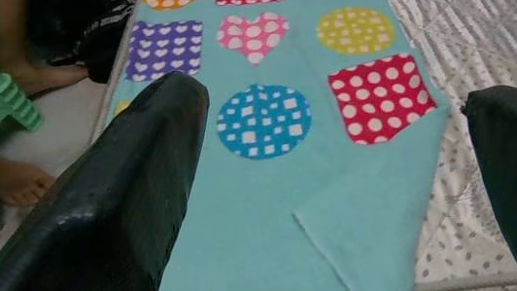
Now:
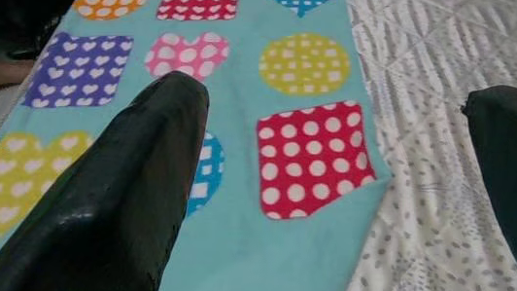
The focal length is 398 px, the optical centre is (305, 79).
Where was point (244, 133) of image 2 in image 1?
[320, 86]
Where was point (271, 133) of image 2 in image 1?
[342, 84]
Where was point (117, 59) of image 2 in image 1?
[193, 39]
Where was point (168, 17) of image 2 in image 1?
[227, 2]
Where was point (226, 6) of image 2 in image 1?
out of view
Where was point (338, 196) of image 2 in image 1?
[409, 124]
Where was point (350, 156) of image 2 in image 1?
[411, 95]
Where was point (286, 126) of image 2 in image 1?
[353, 77]
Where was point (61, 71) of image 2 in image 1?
[148, 52]
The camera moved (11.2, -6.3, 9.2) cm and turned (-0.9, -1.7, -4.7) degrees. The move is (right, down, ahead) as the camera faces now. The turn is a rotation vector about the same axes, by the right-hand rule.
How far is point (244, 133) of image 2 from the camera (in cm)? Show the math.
In image 1: (320, 86)
Lens distortion: small
Corrected for the turn = (320, 86) rotated by (0.9, 1.7, 4.7) degrees = (331, 81)
Disparity in x = 331 − 244 = 87 px
Pixels from centre = 331 − 305 = 26 px
Depth = (focal length × move right − pixels from centre × move ahead) ÷ disparity = (398 × 11.2 − 26 × 9.2) ÷ 87 = (4457.6 − 239.2) ÷ 87 = 4218.4 ÷ 87 = 48.5 cm
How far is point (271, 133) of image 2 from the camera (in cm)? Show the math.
In image 1: (342, 84)
Lens distortion: small
Corrected for the turn = (342, 84) rotated by (0.9, 1.7, 4.7) degrees = (354, 81)
Disparity in x = 354 − 271 = 83 px
Pixels from centre = 354 − 305 = 49 px
Depth = (focal length × move right − pixels from centre × move ahead) ÷ disparity = (398 × 11.2 − 49 × 9.2) ÷ 83 = (4457.6 − 450.8) ÷ 83 = 4006.8 ÷ 83 = 48.3 cm
